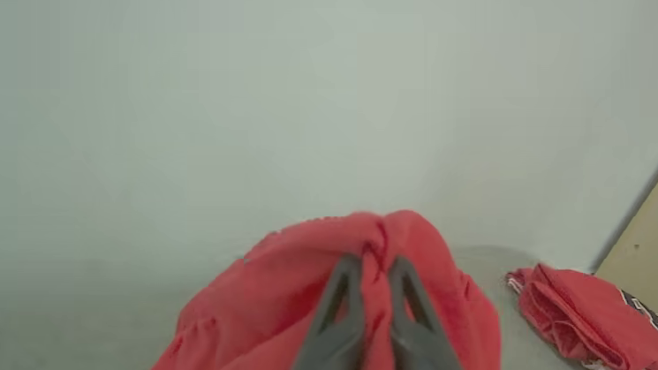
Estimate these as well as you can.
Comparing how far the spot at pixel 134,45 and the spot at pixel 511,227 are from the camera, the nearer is the spot at pixel 134,45.
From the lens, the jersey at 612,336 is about 35.0 centimetres away.
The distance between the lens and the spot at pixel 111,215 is 43.6 centimetres.
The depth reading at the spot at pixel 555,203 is 81.8 centimetres.
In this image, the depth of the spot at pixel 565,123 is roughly 70.6 centimetres.
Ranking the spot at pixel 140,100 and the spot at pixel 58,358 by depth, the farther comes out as the spot at pixel 140,100.
